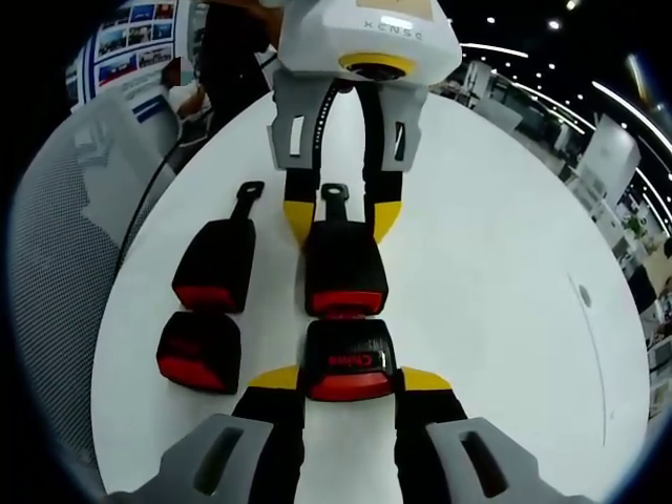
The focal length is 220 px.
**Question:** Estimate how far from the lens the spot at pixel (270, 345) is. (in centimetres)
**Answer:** 13 centimetres

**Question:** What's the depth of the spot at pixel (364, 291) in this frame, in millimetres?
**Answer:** 133 millimetres

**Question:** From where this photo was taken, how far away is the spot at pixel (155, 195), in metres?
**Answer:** 0.22 metres

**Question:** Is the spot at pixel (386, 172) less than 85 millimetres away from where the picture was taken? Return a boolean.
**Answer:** False

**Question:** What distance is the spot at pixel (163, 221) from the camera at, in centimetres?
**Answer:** 19 centimetres

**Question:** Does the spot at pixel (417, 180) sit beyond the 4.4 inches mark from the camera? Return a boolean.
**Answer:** True

